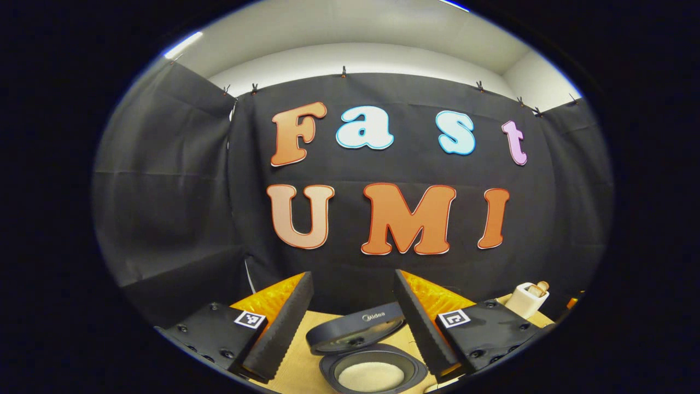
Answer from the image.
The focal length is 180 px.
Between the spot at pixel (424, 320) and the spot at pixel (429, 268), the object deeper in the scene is the spot at pixel (429, 268).
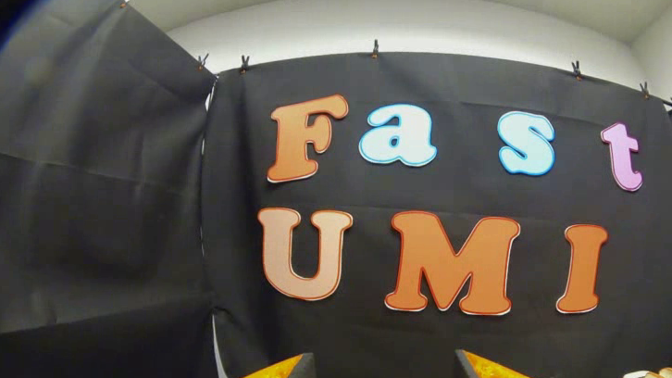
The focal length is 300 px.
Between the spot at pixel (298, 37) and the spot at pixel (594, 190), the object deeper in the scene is the spot at pixel (298, 37).
